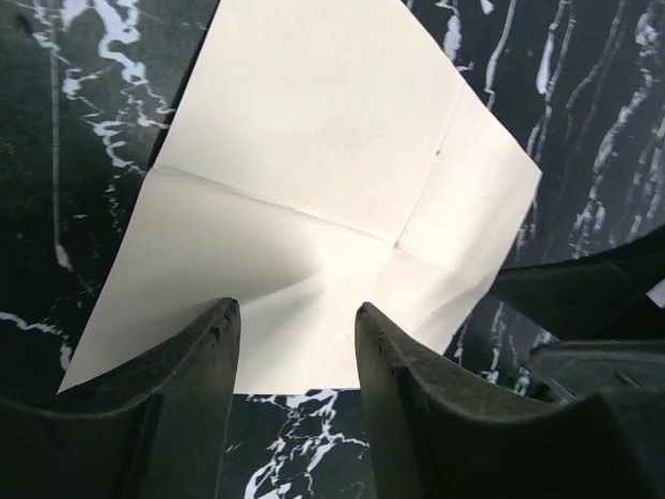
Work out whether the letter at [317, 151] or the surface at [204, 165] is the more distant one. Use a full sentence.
Out of the letter at [317, 151] and the surface at [204, 165], the one further from the camera is the letter at [317, 151].
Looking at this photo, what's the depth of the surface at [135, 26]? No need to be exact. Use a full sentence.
From the viewpoint of this photo, the surface at [135, 26] is 10 cm away.
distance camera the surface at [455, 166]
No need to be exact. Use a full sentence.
Seen from the camera, the surface at [455, 166] lies at a depth of 20 cm.
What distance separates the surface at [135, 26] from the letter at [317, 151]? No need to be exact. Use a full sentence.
The actual distance between the surface at [135, 26] and the letter at [317, 151] is close to 6 cm.
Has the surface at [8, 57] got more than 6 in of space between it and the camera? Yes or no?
No
